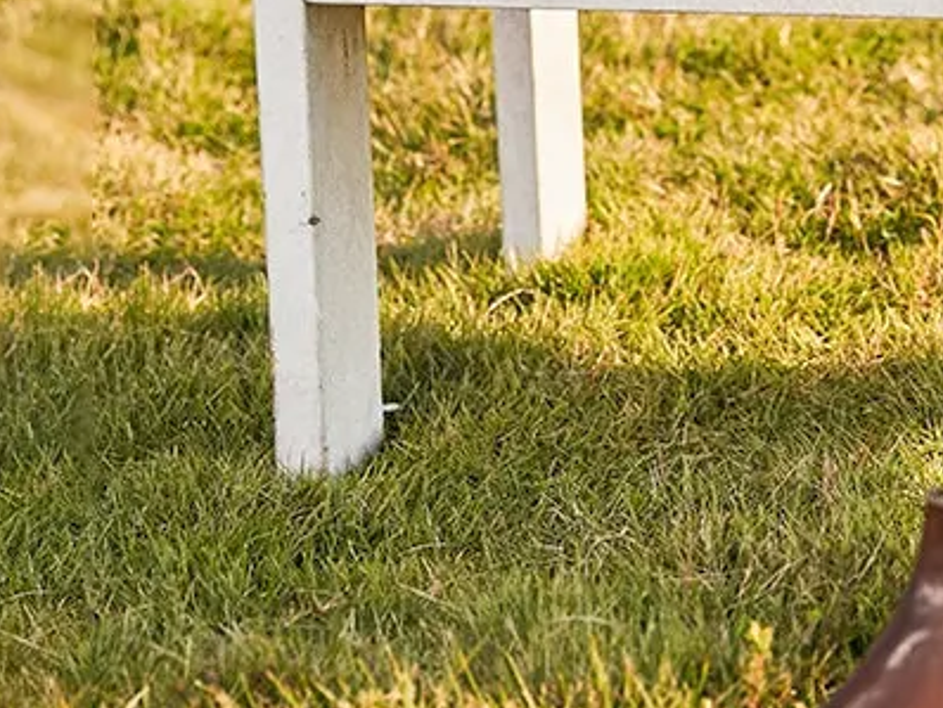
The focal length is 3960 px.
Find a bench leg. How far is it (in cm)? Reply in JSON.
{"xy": [318, 233], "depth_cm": 226.6}
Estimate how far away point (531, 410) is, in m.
2.374
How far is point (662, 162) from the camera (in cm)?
285.1
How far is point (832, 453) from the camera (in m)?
2.301
